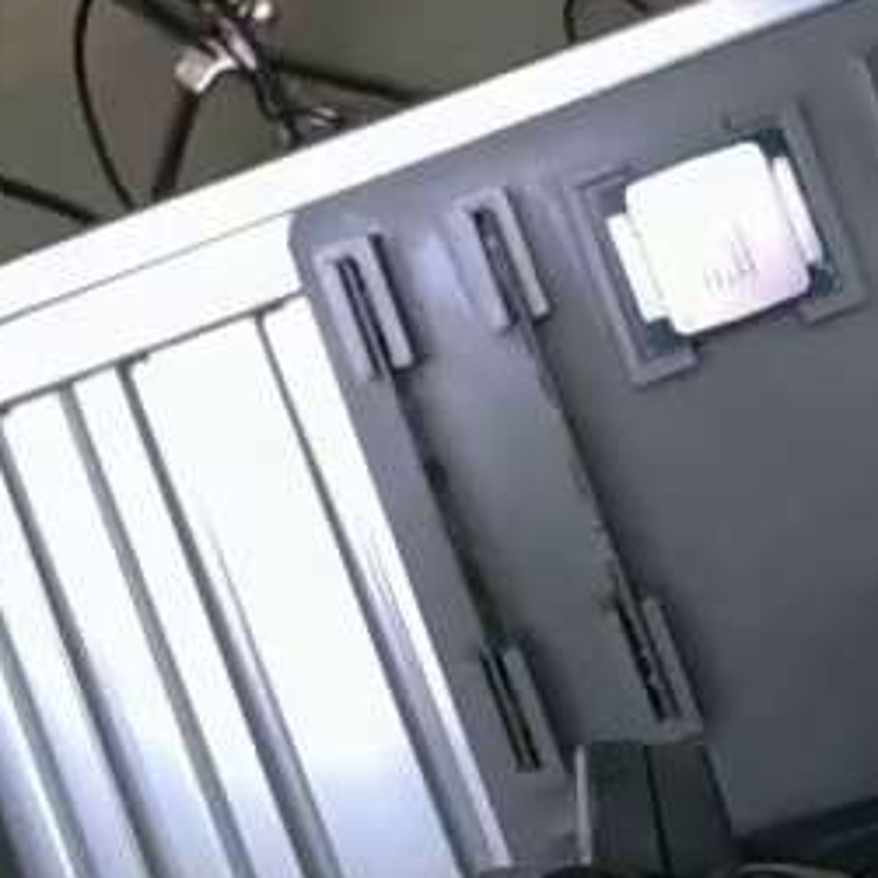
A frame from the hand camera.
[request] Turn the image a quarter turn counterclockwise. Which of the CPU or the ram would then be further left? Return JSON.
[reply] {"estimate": "the CPU"}
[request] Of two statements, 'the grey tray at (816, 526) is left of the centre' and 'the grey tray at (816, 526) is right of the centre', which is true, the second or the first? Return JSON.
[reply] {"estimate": "the second"}
